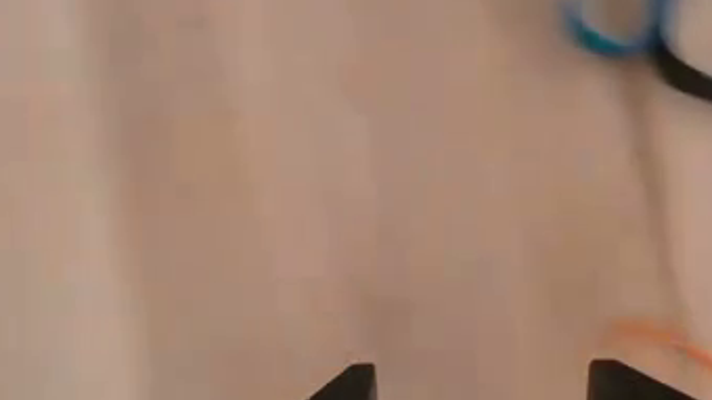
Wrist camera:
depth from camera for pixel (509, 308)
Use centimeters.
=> 24 cm
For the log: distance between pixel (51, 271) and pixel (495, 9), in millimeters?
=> 183 mm
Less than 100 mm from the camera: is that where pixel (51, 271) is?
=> No
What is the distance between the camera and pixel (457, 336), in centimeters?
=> 24 cm
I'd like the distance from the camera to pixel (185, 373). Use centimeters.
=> 23 cm
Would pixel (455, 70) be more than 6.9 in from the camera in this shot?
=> Yes
